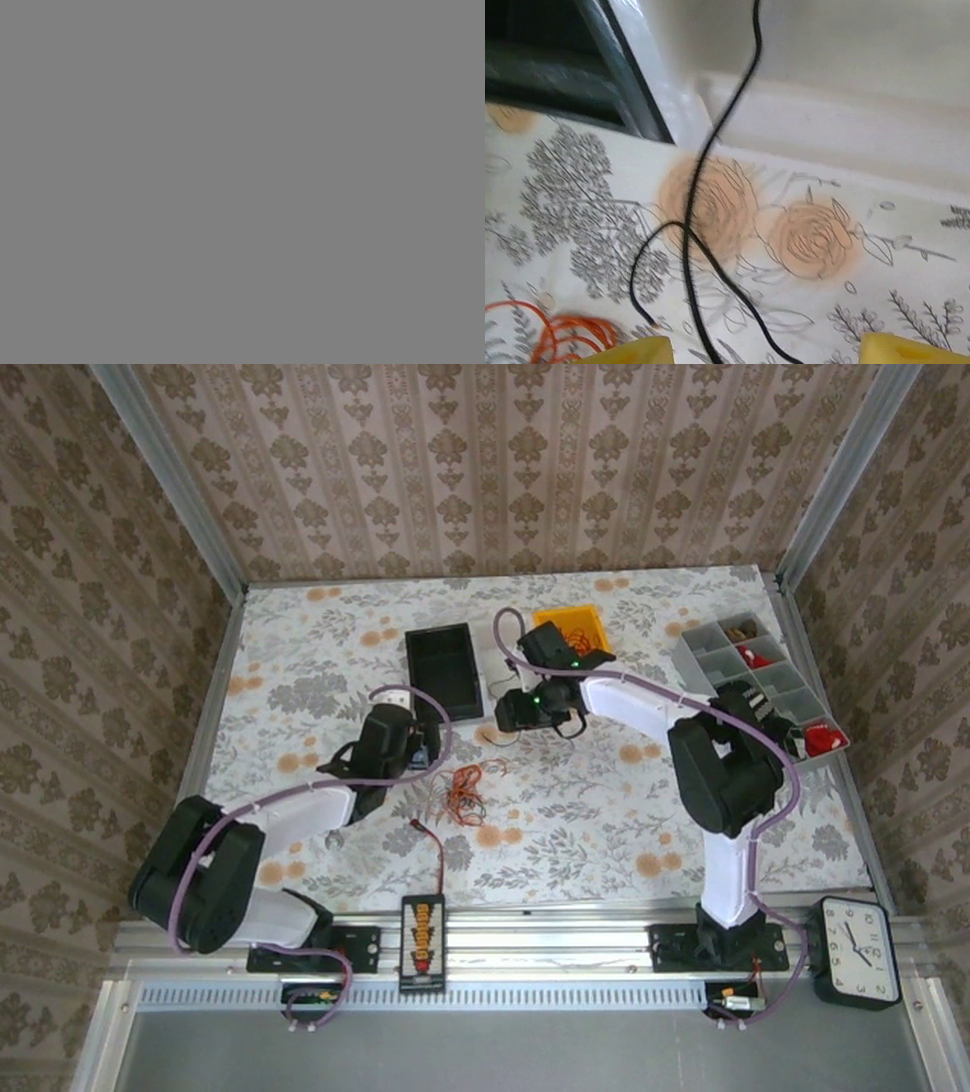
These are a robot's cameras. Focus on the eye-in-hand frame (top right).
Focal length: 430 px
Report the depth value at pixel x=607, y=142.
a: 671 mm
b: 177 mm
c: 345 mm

b

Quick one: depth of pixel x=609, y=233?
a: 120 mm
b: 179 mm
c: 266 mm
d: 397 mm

b

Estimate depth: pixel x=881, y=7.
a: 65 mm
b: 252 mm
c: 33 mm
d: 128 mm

d

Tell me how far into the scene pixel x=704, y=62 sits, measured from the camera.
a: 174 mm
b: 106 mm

b

